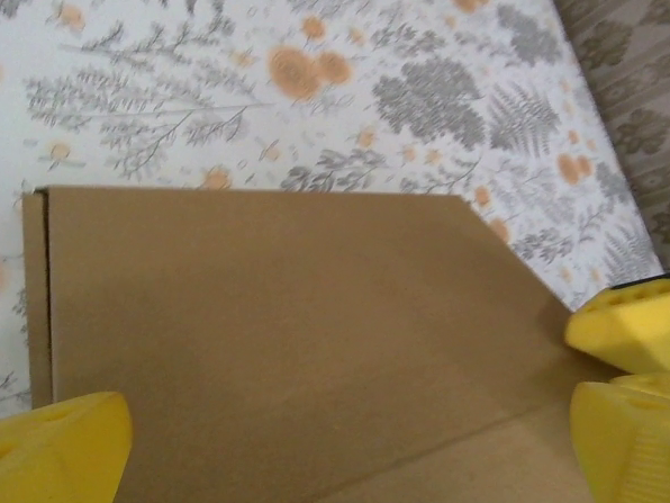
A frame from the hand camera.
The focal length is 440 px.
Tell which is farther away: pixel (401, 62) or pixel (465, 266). pixel (401, 62)
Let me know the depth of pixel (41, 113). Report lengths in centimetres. 24.8
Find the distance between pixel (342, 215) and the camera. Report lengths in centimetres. 25.7
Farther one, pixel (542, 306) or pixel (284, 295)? pixel (542, 306)
